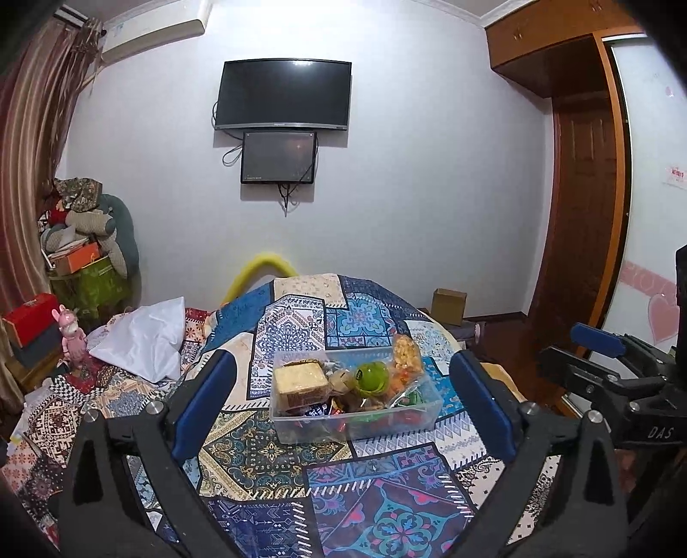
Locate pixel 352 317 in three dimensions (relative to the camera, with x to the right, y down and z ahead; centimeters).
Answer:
(2.1, 10.8, 69.5)

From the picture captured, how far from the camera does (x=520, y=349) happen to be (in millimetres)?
1643

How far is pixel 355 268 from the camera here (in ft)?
5.270

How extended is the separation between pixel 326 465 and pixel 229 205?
4.563 ft

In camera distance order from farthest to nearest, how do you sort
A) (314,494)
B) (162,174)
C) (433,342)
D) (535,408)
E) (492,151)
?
1. (492,151)
2. (162,174)
3. (433,342)
4. (314,494)
5. (535,408)

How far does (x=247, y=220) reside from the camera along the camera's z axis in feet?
4.594

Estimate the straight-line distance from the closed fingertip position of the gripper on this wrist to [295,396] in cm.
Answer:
25.7

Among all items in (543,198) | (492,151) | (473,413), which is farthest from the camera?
(543,198)

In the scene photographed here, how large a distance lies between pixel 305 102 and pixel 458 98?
3.317 feet

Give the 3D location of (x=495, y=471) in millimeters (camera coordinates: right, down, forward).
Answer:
(220, 284, 258)

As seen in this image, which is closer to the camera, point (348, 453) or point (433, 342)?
point (348, 453)

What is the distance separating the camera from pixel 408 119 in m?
1.345

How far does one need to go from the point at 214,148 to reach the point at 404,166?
111.2cm

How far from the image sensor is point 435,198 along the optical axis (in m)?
1.537

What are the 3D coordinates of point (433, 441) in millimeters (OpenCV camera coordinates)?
(141, 261, 342)

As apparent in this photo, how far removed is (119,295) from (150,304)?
0.295 meters

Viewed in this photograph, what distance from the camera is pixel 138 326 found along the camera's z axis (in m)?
0.746

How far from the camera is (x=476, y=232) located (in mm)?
1668

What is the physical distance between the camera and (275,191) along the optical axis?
1376 mm

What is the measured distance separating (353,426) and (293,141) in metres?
1.308

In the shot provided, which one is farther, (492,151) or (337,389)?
(492,151)

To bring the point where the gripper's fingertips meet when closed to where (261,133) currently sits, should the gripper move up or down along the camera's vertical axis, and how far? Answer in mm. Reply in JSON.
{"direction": "up", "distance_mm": 783}

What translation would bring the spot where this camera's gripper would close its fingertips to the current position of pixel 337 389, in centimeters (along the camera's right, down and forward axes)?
(-0.9, 13.0, 23.1)

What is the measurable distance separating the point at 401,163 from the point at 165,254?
1535 mm

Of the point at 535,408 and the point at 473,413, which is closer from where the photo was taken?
the point at 535,408

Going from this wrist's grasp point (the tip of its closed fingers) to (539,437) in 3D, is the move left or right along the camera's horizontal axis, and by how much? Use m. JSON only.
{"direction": "right", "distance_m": 0.060}

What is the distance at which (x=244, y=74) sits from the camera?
103.7 cm
